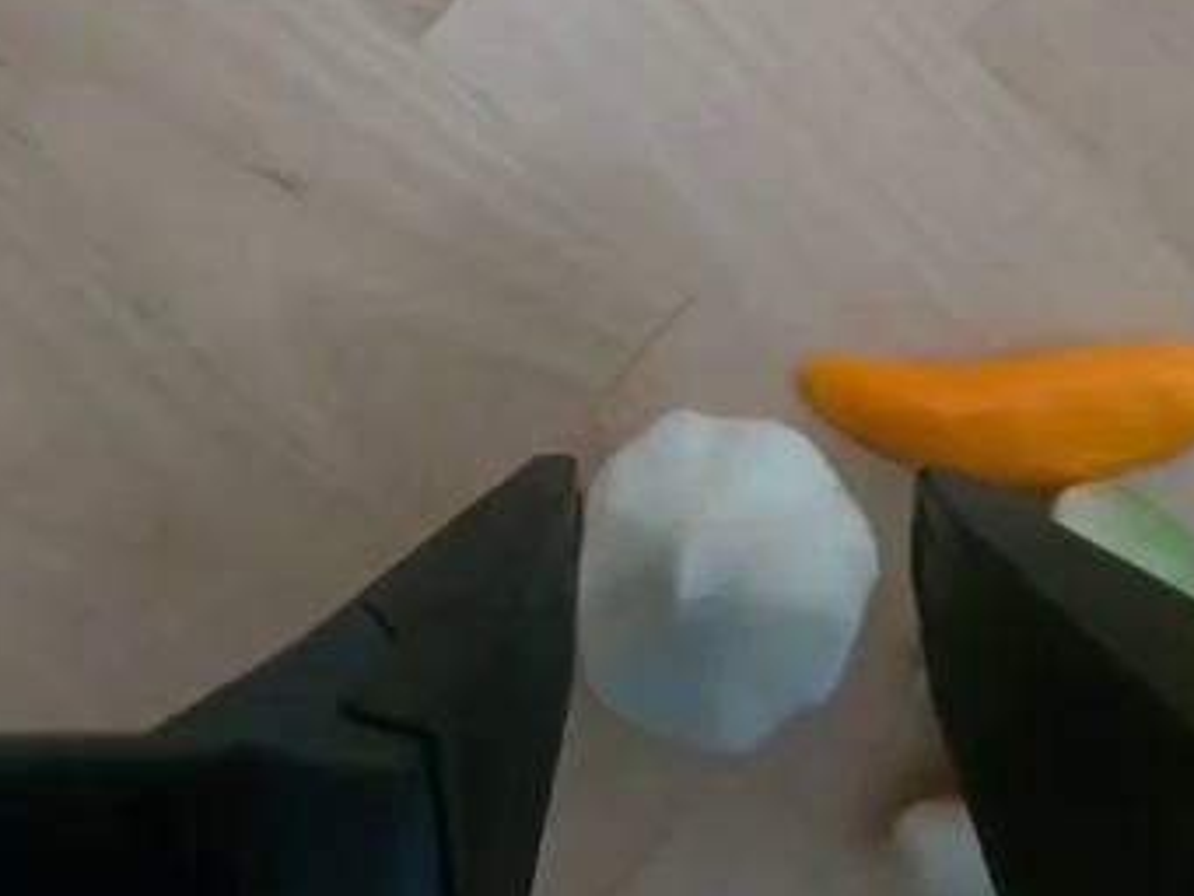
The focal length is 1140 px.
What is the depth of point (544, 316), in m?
0.142
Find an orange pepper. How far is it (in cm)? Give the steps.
Location: (1034, 407)
Edges: (1050, 350), (1061, 483)
Size in pixels = √((1061 - 1050)² + (483 - 350)²) = 133 px
Real size ≈ 1.6 cm
Distance from the camera = focal length · real size / size in pixels = 1140 · 1.6 / 133 = 13.7 cm
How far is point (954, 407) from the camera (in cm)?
13.8
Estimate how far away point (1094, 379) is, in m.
0.139
